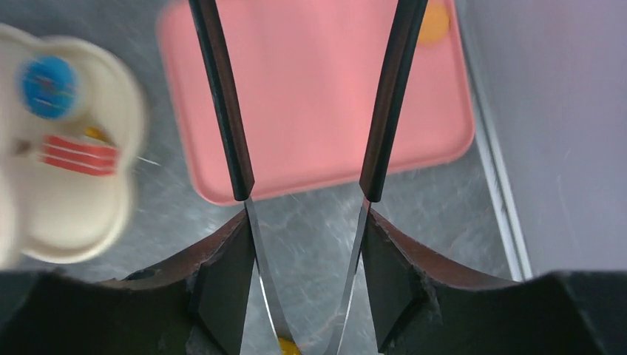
> State the distance between the gripper fingertips and the pink tray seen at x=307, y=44. In centimetres, please.
24.9 cm
